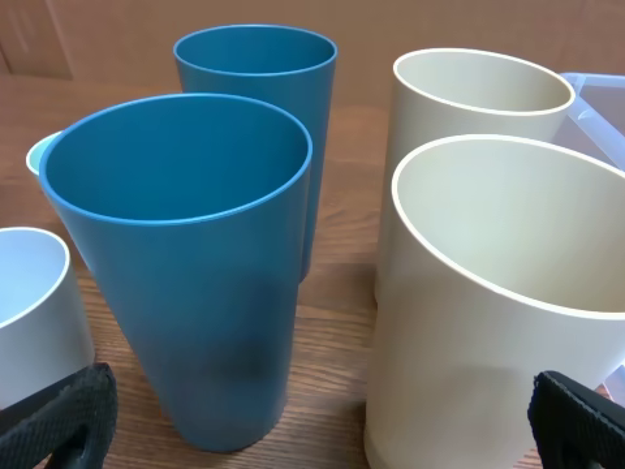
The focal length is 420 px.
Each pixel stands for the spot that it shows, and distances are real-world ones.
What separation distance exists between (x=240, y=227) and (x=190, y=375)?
0.08 metres

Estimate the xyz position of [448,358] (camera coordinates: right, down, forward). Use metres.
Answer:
(0.040, 0.037, 0.123)

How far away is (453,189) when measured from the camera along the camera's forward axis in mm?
167

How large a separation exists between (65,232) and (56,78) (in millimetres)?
405

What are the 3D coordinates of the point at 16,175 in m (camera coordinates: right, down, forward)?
(-0.296, -0.059, 0.430)

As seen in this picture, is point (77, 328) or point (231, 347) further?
point (77, 328)

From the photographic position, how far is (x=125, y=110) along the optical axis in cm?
16.8

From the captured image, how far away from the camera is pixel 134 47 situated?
0.60m

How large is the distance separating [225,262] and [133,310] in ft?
0.13

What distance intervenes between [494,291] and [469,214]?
8.1 cm

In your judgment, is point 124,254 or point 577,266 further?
point 577,266

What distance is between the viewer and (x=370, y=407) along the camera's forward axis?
19.4 centimetres

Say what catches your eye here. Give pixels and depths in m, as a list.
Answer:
- dark blue cup [189,248]: 0.121 m
- cream cup [521,300]: 0.097 m

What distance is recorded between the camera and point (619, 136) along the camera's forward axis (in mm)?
233

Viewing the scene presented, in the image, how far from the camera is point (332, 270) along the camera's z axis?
0.34 meters

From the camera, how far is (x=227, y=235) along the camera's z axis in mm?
122

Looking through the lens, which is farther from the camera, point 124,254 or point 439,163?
point 439,163

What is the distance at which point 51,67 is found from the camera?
0.64 metres
